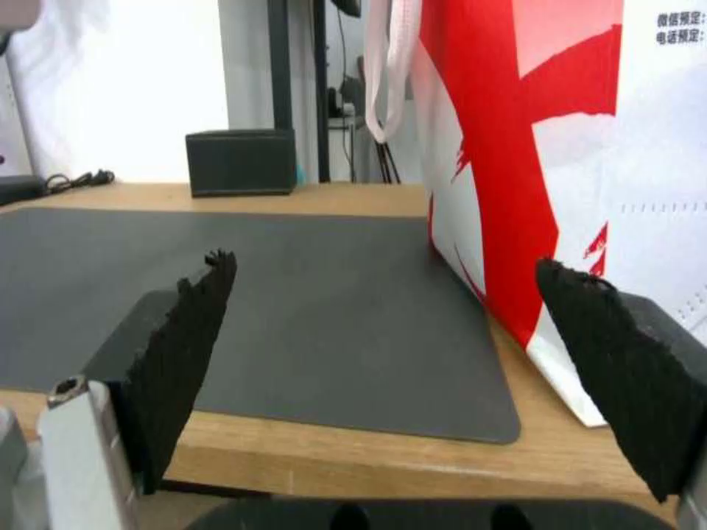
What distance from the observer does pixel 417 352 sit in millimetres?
272

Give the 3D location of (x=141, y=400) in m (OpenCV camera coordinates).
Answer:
(-0.049, 0.023, 0.080)

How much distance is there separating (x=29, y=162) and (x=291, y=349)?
104.0 cm

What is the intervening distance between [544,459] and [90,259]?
0.529 meters

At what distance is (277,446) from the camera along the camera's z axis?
8.12 inches

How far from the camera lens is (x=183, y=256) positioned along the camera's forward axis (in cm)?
45.4

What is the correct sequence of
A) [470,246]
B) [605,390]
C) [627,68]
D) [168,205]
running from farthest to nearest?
[168,205] → [470,246] → [627,68] → [605,390]

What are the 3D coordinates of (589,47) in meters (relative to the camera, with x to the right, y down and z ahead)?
(0.118, -0.082, 0.181)

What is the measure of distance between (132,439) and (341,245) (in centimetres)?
39.7

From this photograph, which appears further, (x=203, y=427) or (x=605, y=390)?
(x=203, y=427)

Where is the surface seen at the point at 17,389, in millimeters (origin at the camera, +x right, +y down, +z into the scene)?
(-247, 68, 259)

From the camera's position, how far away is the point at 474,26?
0.743ft

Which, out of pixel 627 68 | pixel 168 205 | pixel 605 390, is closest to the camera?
pixel 605 390

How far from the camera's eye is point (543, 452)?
0.635 feet

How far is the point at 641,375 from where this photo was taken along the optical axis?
8.5 centimetres

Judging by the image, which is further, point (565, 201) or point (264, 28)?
point (264, 28)

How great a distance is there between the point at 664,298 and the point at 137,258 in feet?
1.716

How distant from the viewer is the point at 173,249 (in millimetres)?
478

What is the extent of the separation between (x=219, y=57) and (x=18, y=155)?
1.838ft

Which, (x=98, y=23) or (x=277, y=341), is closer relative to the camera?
(x=277, y=341)

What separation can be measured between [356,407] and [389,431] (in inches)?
1.04

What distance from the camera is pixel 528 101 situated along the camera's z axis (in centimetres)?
20.5

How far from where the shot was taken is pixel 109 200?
741mm
